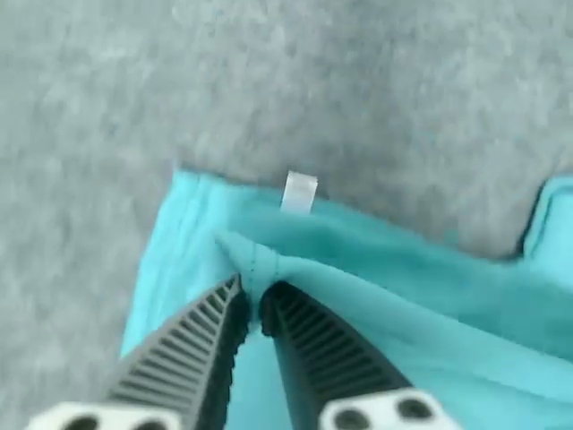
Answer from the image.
How far does the camera sit from pixel (295, 92)?
7.5 in.
camera to pixel (313, 45) distance pls
7.4 in.
Tell me if pixel (213, 348) is farther away than pixel (340, 141). Return a boolean.
False
From this vantage point, how far off is pixel (259, 124)?
7.5 in.
Let me know the depth of pixel (280, 143).
7.6 in.
What's the depth to pixel (80, 67)?
7.1 in.
